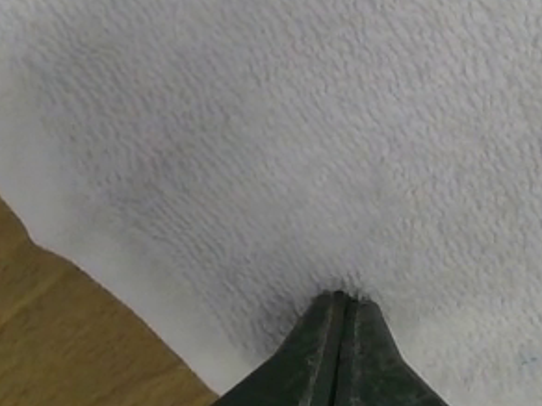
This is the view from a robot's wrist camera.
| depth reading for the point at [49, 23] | 5 in |
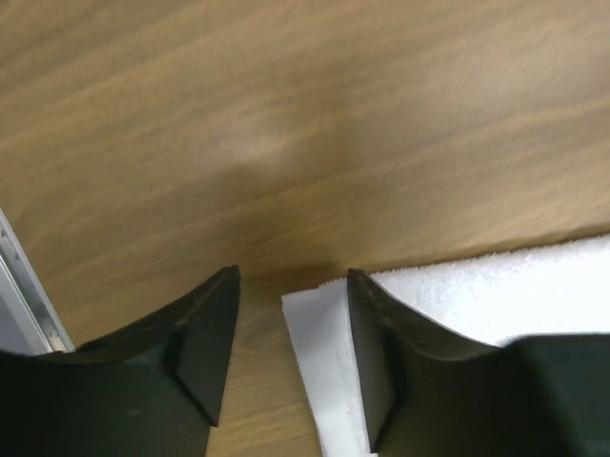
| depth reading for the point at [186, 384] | 4 in |
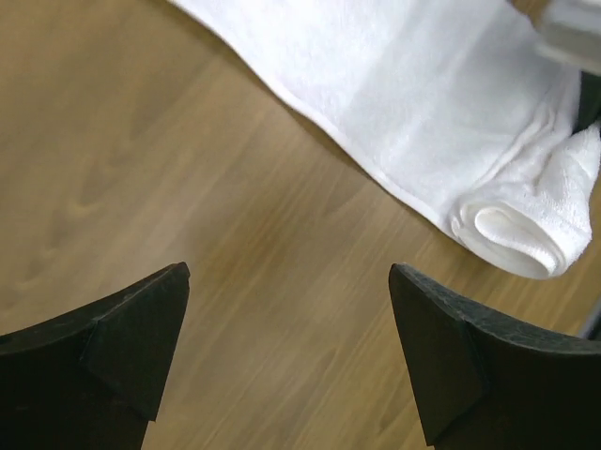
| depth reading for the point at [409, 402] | 12 in |
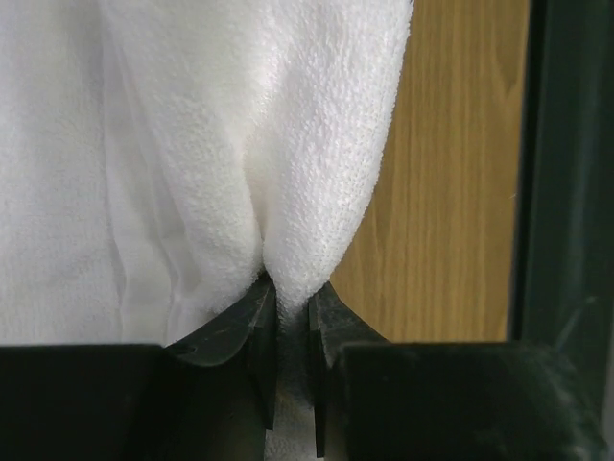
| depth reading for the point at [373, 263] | 7 in |
